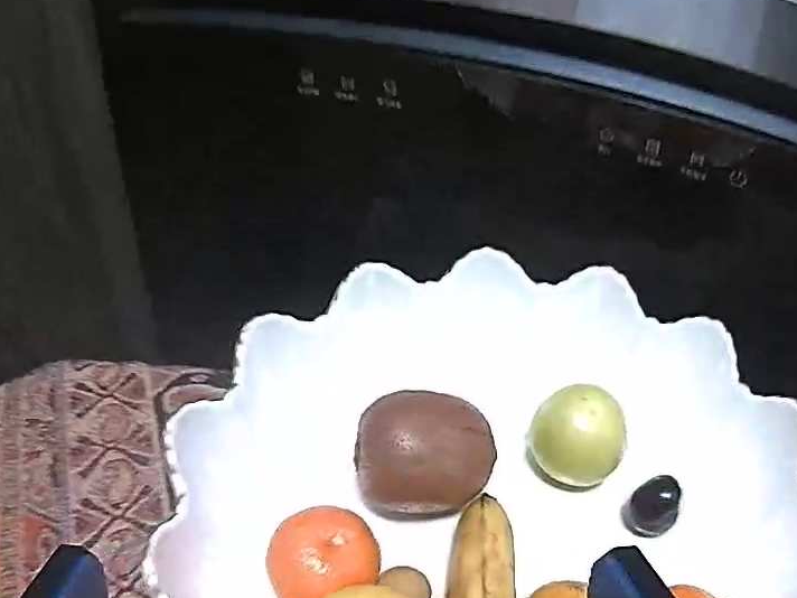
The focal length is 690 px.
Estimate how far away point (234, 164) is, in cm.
48.5
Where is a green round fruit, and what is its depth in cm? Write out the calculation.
Pixel: (577, 433)
Endpoints: (554, 485), (602, 389)
Apparent span = √((602 − 554)² + (485 − 389)²) = 107 px
Actual span ≈ 5.0 cm
Depth = focal length × actual span ÷ apparent span = 690 × 5.0 ÷ 107 = 32.2 cm
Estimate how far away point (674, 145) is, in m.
0.348
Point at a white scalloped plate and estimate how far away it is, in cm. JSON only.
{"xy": [468, 291], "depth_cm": 34.3}
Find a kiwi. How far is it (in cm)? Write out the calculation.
Pixel: (425, 450)
Endpoints: (354, 455), (495, 455)
Apparent span = 495 − 354 = 141 px
Actual span ≈ 6.1 cm
Depth = focal length × actual span ÷ apparent span = 690 × 6.1 ÷ 141 = 29.9 cm
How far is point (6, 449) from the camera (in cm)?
34.5
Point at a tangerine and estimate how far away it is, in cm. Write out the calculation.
Pixel: (322, 557)
Endpoints: (268, 576), (371, 532)
Apparent span = √((371 − 268)² + (576 − 532)²) = 112 px
Actual span ≈ 4.4 cm
Depth = focal length × actual span ÷ apparent span = 690 × 4.4 ÷ 112 = 27.1 cm
